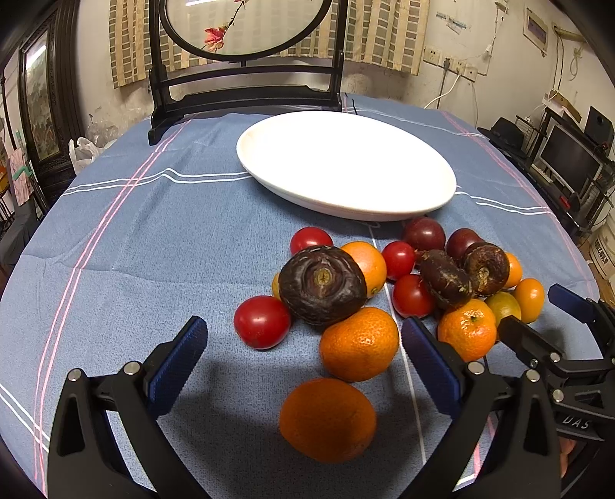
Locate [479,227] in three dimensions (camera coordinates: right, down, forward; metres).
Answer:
(0.204, -0.030, 0.218)

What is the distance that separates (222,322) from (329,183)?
0.171m

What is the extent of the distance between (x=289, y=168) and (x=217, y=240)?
0.121 metres

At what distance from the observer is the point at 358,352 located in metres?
0.101

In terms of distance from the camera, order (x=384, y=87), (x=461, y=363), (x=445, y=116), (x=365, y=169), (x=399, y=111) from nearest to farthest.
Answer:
(x=461, y=363) → (x=365, y=169) → (x=399, y=111) → (x=445, y=116) → (x=384, y=87)

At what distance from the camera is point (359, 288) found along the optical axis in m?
0.118

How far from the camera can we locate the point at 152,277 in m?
0.156

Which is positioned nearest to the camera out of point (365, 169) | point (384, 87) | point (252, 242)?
point (252, 242)

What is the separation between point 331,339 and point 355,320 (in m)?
0.015

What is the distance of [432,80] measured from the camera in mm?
808

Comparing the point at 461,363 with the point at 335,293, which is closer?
the point at 461,363

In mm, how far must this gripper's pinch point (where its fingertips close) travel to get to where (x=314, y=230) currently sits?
63

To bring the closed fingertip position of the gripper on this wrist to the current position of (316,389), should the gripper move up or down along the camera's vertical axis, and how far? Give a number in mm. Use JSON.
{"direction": "down", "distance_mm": 24}

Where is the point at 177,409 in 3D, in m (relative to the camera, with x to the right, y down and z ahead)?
(-0.073, 0.091, 0.101)

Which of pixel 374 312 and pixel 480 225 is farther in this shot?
pixel 480 225

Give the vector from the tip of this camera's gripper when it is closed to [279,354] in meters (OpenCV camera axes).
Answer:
(-0.014, 0.026, 0.000)

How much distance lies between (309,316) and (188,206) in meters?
0.169

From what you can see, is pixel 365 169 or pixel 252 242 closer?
pixel 252 242

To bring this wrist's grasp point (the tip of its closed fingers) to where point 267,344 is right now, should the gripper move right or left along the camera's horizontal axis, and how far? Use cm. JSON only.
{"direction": "left", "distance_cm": 2.0}

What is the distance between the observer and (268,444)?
0.095m

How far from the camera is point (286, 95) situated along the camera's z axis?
37.0 cm

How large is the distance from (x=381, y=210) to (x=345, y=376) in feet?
0.385

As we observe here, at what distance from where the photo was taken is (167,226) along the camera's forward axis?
0.191 metres

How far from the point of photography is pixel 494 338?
10.9 centimetres

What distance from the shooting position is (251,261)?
0.174m

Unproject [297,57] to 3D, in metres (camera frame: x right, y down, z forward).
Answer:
(-0.028, -0.859, 0.770)

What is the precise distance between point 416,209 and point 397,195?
67 millimetres
